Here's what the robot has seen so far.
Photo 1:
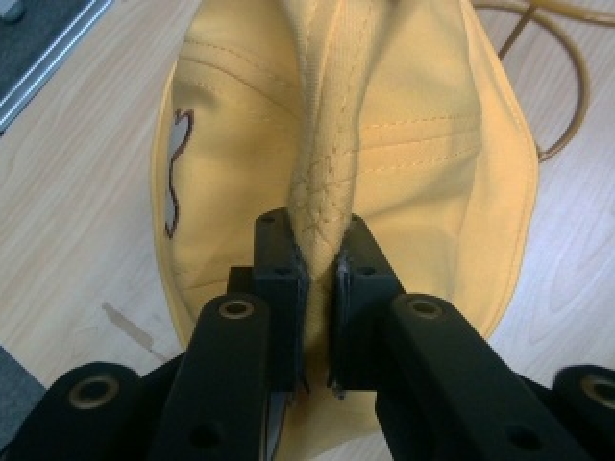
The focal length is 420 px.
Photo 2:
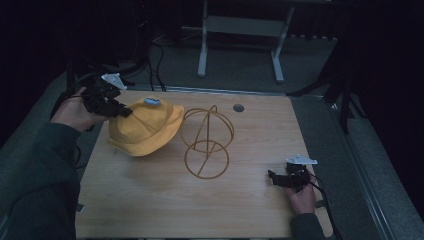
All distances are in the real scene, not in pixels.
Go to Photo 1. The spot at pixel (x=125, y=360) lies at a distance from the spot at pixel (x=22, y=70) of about 115.1 cm.
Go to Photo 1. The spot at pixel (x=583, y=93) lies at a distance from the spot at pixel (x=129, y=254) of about 39.7 cm.
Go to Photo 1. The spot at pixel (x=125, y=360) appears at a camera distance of 32.4 cm.
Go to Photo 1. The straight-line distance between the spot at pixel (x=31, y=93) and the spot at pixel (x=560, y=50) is 121.3 cm.
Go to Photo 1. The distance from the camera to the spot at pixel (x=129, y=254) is 34.3 cm.
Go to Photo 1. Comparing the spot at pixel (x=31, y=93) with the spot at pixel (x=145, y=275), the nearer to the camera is the spot at pixel (x=145, y=275).
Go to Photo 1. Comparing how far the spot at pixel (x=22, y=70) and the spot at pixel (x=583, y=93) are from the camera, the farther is the spot at pixel (x=22, y=70).
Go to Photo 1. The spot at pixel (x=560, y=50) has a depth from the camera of 36.8 cm.
